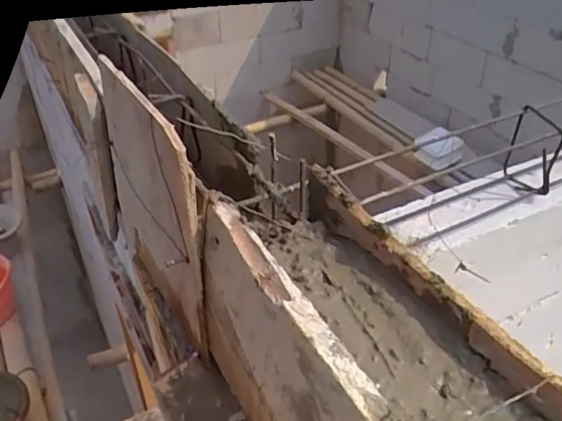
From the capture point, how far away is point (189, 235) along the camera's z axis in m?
0.42

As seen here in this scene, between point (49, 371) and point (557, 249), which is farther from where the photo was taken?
point (49, 371)

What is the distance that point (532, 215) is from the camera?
69.4cm

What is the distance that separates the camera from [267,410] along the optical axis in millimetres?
363

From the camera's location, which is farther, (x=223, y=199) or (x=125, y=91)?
(x=125, y=91)

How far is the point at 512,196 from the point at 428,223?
120 mm

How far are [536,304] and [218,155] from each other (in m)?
0.52

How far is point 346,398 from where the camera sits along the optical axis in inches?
10.72

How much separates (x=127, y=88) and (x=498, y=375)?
36.6 centimetres

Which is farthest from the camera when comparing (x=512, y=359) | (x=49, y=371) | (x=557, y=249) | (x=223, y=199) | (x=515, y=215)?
(x=49, y=371)

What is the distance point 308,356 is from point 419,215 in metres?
0.42

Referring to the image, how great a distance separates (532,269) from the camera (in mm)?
749

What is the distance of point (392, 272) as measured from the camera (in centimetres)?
37.7

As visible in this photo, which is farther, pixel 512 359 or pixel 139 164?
pixel 139 164

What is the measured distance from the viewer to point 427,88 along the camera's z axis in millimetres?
2436

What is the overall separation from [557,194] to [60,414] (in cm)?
142.0

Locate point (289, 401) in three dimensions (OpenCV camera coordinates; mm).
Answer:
(5, 116, 331)

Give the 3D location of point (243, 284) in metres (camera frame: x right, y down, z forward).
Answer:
(-0.025, 0.050, 0.370)

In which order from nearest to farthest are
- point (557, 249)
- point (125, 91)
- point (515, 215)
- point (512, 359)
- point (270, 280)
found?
point (512, 359), point (270, 280), point (125, 91), point (515, 215), point (557, 249)

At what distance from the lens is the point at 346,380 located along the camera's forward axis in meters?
0.28

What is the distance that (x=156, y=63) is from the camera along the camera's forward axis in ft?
2.37

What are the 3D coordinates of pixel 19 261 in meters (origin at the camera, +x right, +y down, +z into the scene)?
(-0.964, 0.190, 2.024)

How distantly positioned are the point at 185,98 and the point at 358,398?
1.561ft
